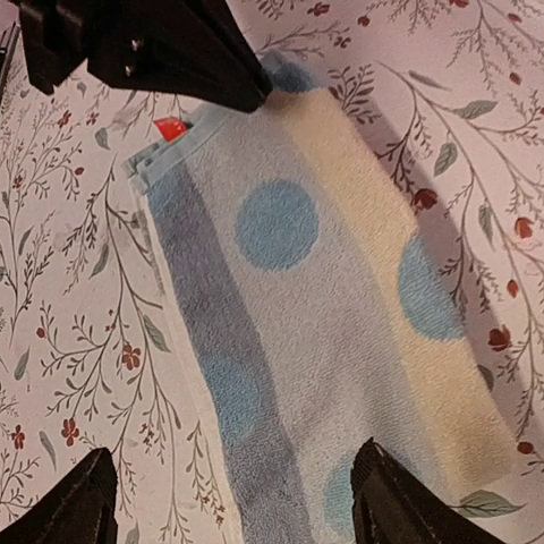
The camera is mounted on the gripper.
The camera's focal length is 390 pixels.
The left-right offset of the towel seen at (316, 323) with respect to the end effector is 3.7cm right.
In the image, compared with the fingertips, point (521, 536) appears lower.
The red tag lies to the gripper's left.
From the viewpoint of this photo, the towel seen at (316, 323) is 16.6cm away.
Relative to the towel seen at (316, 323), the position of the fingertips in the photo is lower.
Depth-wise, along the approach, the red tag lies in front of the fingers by 19.0cm.
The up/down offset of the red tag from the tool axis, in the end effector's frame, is 6.9cm up.
